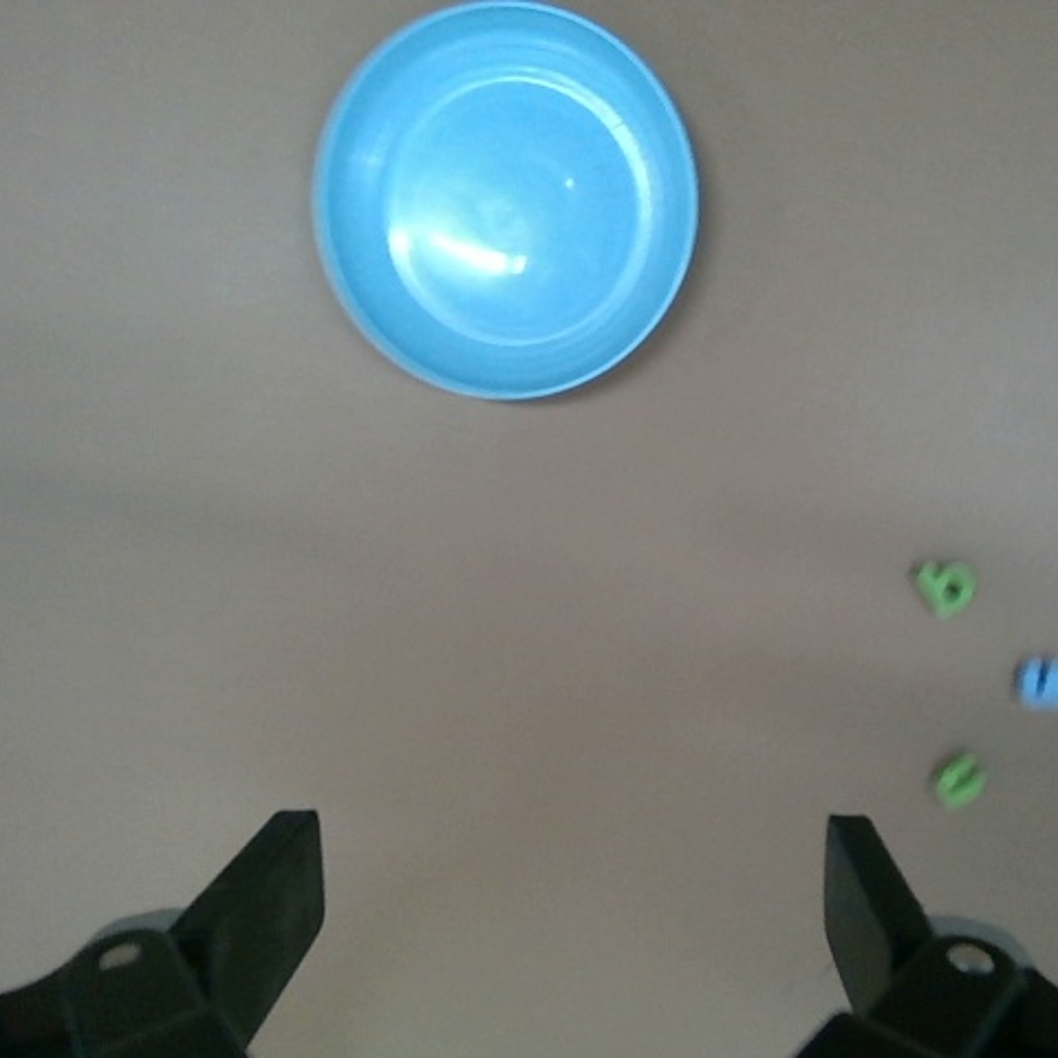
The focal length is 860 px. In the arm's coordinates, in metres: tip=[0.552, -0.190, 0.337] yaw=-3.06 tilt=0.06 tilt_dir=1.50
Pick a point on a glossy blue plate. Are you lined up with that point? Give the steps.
Glossy blue plate: at (510, 175)
Where the gripper would land: (614, 560)
Offset right in the picture ≈ -0.052 m
Offset up in the picture ≈ 0.214 m
Picture right, in the arm's axes = (cos(yaw), sin(yaw)) = (cos(-3.06), sin(-3.06)) = (-0.997, -0.082)
Picture up, in the arm's axes = (-sin(yaw), cos(yaw)) = (0.082, -0.997)
Move = offset right × picture right + offset up × picture up = -0.052 × (-0.997, -0.082) + 0.214 × (0.082, -0.997) = (0.069, -0.209) m
Goal = tip + move = (0.552, -0.190) + (0.069, -0.209) = (0.621, -0.399) m
Length of the move = √(0.069² + (-0.209)²) = 0.220 m
Lined up (within 0.02 m)? 0.220 ≥ 0.02, so no
